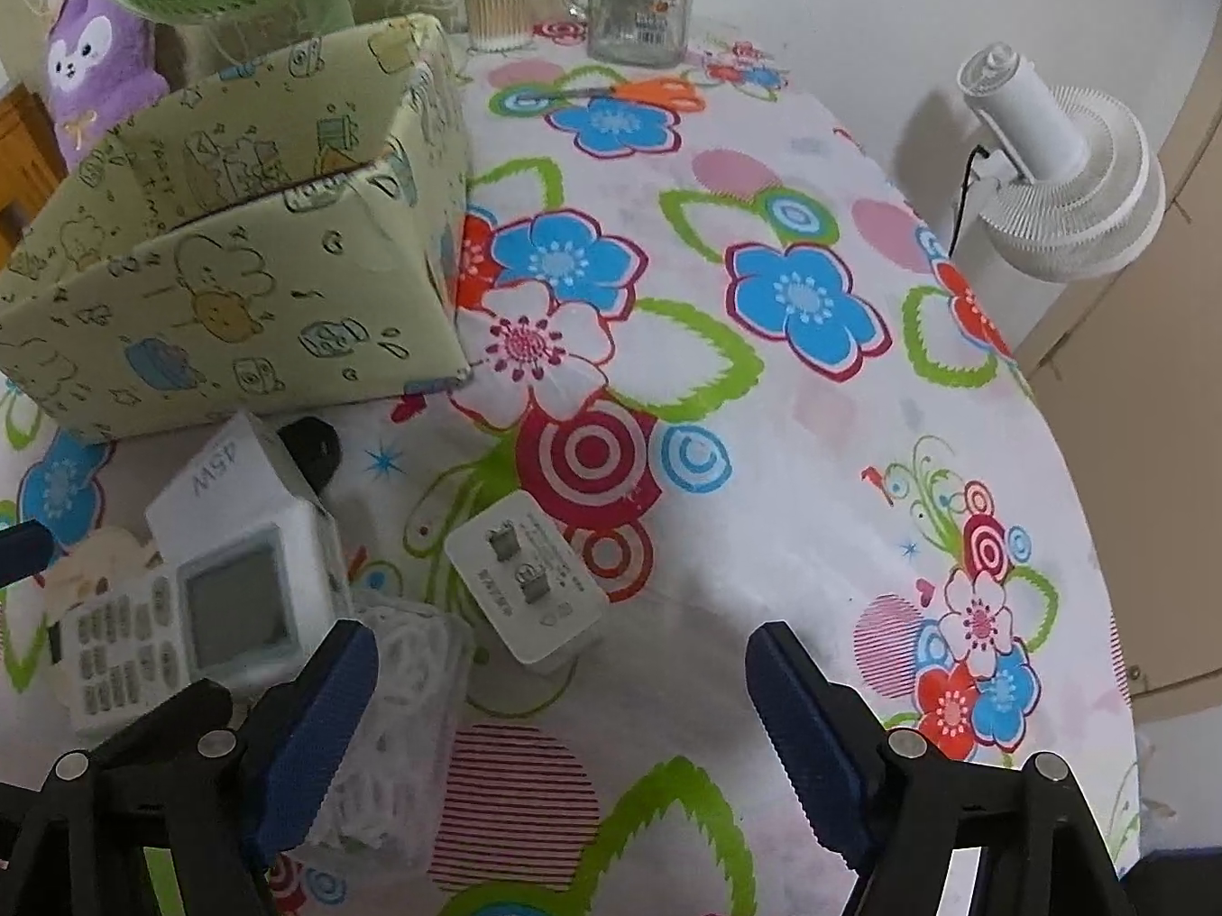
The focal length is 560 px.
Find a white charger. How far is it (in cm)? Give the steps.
Location: (521, 571)
Opposite edges: (486, 614), (573, 552)
Size in pixels = √((573 − 486)² + (614 − 552)²) = 107 px
True size ≈ 2.6 cm
Distance from the camera = focal length × true size ÷ size in pixels = 560 × 2.6 ÷ 107 = 13.6 cm
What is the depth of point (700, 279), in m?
0.232
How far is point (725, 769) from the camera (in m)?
0.150
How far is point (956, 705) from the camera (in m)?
0.151
